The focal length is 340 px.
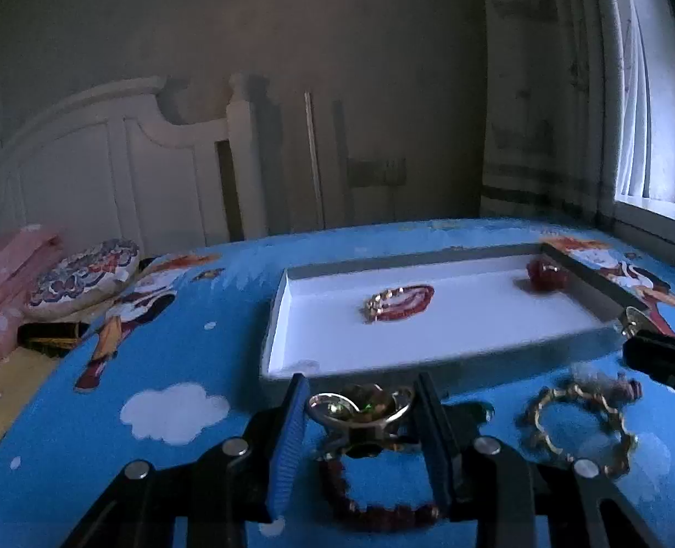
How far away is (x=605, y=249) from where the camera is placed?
403 mm

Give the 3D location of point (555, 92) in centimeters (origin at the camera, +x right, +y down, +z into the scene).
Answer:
(49.7, -44.2, 59.0)

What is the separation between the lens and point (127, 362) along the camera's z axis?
25.8 cm

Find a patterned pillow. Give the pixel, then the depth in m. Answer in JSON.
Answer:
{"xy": [84, 275], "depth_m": 0.629}

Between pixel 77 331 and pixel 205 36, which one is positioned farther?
pixel 205 36

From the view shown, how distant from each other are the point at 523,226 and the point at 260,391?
20.77 inches

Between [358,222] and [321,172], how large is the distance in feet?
0.643

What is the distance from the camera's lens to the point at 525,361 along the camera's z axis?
0.181 meters

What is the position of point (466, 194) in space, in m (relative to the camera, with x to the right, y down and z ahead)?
(0.414, -0.267, 1.031)

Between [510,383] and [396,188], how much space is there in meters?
0.905

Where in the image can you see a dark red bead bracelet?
(380, 512)

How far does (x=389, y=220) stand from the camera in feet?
3.467

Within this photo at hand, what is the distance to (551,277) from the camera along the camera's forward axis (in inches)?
11.08

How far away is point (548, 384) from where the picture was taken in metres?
0.180

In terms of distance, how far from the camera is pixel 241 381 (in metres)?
0.225

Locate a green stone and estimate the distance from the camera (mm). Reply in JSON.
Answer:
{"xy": [360, 407], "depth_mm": 110}

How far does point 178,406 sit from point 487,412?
0.200 meters

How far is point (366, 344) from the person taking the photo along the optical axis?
24.9 centimetres

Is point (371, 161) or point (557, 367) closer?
point (557, 367)

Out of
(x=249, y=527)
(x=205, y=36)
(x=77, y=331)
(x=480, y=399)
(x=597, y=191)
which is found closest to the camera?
(x=249, y=527)
